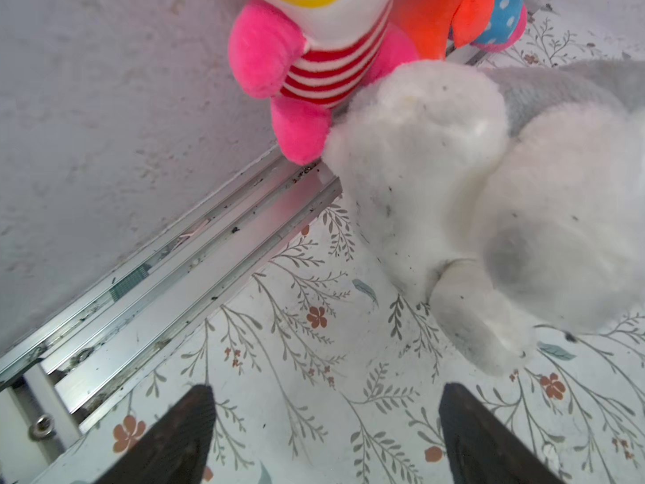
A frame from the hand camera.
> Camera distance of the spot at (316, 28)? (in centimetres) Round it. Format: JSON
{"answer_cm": 10}
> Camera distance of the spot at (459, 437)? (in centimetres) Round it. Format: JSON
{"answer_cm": 8}
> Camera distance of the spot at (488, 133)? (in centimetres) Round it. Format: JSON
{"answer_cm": 9}
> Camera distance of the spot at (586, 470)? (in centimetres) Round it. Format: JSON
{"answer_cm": 17}
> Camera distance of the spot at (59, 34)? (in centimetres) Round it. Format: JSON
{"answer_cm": 13}
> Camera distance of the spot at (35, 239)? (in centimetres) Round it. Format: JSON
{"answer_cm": 20}
